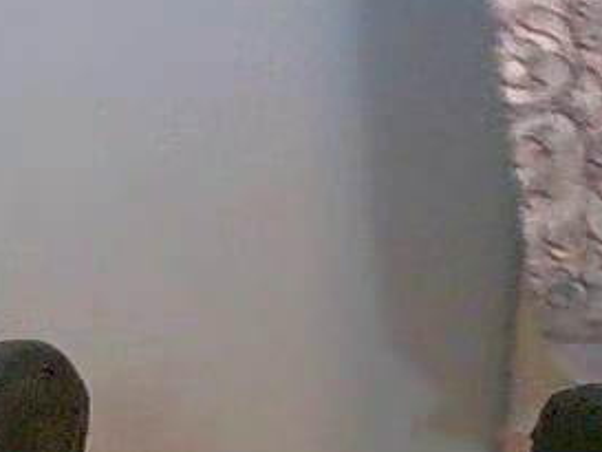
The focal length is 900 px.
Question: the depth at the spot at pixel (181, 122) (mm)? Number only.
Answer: 571

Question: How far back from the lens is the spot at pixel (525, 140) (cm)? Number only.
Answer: 39.1

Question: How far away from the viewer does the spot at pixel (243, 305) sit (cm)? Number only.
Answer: 64.5

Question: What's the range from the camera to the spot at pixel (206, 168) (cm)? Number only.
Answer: 58.9

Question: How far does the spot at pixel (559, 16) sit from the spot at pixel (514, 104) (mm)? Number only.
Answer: 37

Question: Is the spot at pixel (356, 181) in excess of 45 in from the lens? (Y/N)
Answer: N.

